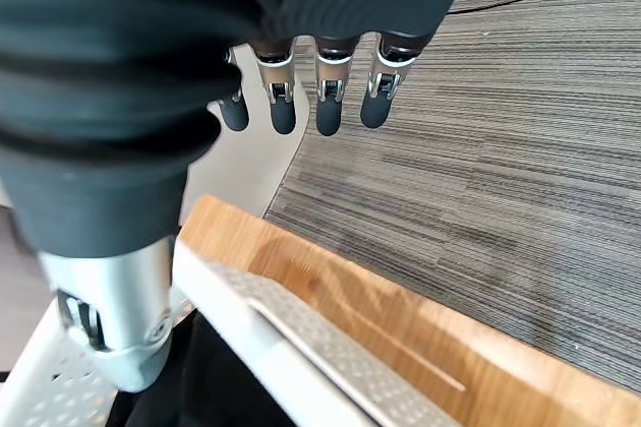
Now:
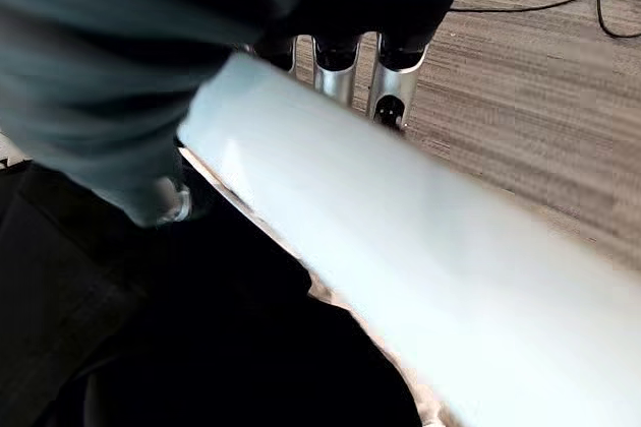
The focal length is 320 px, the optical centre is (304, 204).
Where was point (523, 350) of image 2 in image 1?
out of view
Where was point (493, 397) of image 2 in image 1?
out of view
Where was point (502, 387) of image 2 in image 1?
out of view
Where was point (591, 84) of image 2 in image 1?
out of view
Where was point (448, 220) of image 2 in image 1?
out of view
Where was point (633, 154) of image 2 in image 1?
out of view
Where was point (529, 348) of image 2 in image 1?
out of view
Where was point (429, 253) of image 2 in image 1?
out of view
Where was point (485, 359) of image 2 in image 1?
out of view
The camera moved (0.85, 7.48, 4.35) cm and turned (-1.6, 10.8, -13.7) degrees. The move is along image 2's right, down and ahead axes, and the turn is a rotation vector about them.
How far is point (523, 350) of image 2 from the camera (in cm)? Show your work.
In image 1: out of view, so can't triangulate
Depth ≈ 5.0 cm
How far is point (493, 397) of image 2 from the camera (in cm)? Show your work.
In image 1: out of view, so can't triangulate
Depth ≈ 5.1 cm
